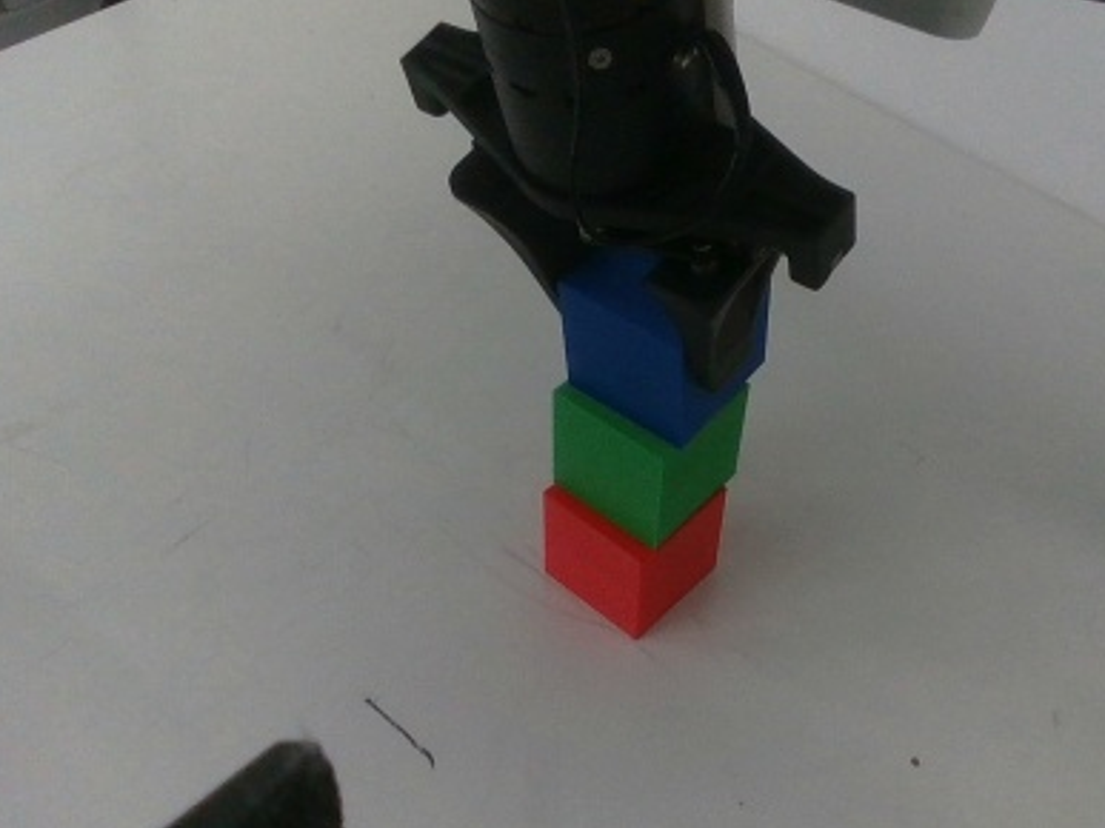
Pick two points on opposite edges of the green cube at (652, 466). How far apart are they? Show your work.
Physical span ~ 6.5 cm
Opposite edges: (555, 463), (735, 469)
Apparent span = sqrt((735 - 555)**2 + (469 - 463)**2) = 180 px
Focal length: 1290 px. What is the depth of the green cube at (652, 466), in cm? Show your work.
Distance = focal length * physical span / apparent span = 1290 * 6.5 / 180 = 46.6 cm
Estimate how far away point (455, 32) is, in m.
0.370
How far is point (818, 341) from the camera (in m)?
0.619
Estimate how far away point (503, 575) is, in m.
0.512
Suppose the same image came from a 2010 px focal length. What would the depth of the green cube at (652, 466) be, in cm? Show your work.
Distance = focal length * physical span / apparent span = 2010 * 6.5 / 180 = 72.6 cm
